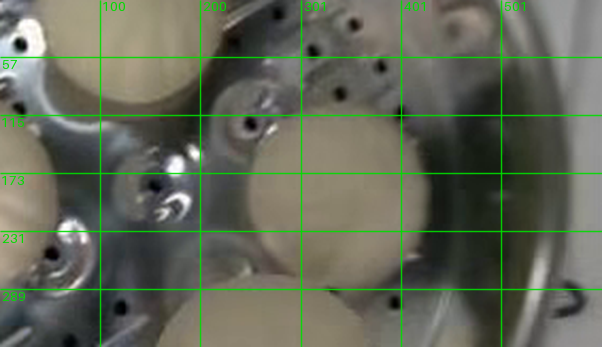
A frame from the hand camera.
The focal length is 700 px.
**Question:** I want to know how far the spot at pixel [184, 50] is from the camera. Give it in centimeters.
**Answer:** Approximately 27.9 cm.

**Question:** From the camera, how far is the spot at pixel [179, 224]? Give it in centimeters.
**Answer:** 29.6 cm from the camera.

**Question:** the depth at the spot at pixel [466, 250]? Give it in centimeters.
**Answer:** Roughly 31.1 cm.

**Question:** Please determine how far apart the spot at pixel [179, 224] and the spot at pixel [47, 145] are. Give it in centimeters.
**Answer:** Best guess: 6.4 cm.

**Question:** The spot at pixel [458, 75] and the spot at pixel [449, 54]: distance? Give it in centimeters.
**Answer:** Somewhere around 1.0 cm.

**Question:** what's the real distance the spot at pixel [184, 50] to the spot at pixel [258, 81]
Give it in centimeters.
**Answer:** Close to 4.7 cm.

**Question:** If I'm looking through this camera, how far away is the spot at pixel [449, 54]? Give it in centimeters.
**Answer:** 31.1 cm, roughly.

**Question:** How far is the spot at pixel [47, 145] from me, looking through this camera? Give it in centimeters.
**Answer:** I'd say 28.7 cm.

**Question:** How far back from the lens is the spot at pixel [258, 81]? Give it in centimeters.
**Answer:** 31.6 cm.

